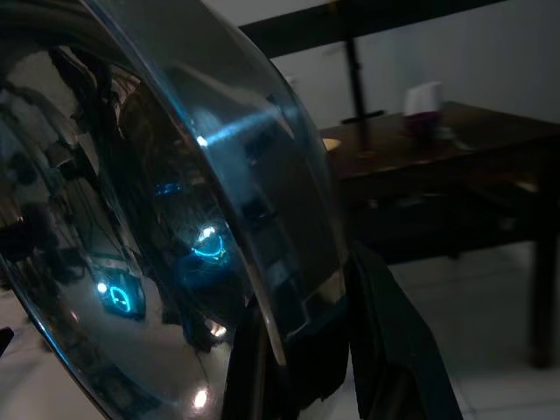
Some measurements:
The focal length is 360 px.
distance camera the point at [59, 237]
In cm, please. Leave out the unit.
17.8

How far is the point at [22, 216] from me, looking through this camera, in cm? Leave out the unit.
17.6

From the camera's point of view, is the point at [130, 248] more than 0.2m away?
No.

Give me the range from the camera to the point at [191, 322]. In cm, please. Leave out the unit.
16.7

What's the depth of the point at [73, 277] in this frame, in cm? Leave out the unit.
18.1

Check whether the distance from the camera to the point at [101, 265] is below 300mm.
Yes.

